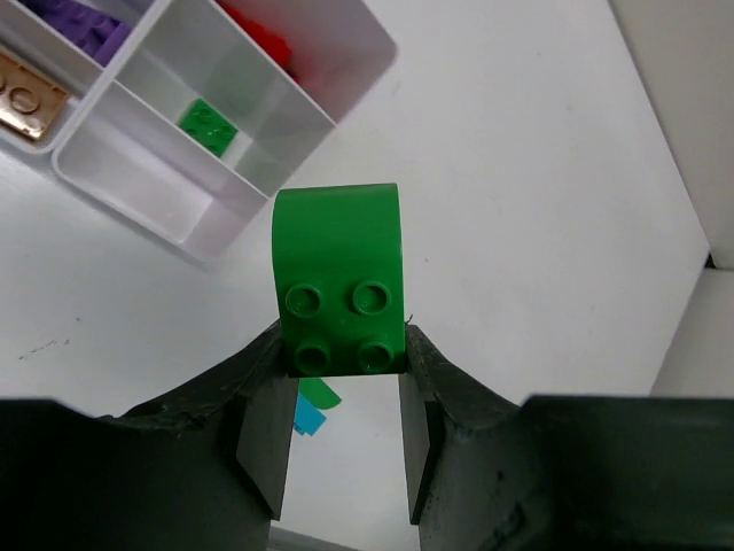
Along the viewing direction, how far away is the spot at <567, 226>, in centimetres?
57.0 cm

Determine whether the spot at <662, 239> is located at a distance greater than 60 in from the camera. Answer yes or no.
no

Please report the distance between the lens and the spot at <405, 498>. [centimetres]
48.3 cm

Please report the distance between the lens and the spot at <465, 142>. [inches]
17.7 in

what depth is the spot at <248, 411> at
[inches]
3.3 in

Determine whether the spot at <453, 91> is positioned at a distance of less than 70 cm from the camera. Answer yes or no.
yes

